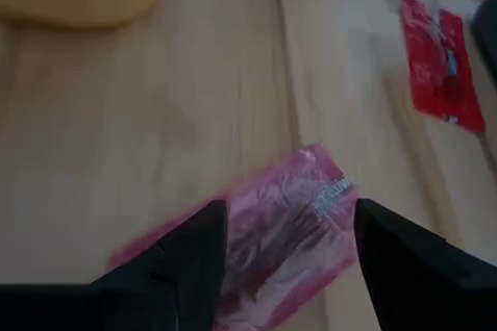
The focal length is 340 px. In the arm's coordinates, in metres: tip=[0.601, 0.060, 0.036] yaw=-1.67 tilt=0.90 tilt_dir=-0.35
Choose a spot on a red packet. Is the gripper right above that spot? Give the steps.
Red packet: pixel (441, 73)
Spot straight below the gripper: (253, 235)
Gap right in the picture ≈ 0.143 m
Gap up in the picture ≈ 0.130 m
Picture right, in the arm's axes = (cos(yaw), sin(yaw)) = (cos(-1.67), sin(-1.67)) = (-0.099, -0.995)
Picture up, in the arm's axes = (-sin(yaw), cos(yaw)) = (0.995, -0.099)
Move = gap right × picture right + gap up × picture up = 0.143 × (-0.099, -0.995) + 0.130 × (0.995, -0.099) = (0.115, -0.155) m
Goal = tip + move = (0.601, 0.060) + (0.115, -0.155) = (0.716, -0.095) m
Distance to move = √(0.115² + (-0.155)²) = 0.193 m
Lined up (within 0.02 m)? 0.193 ≥ 0.02, so no
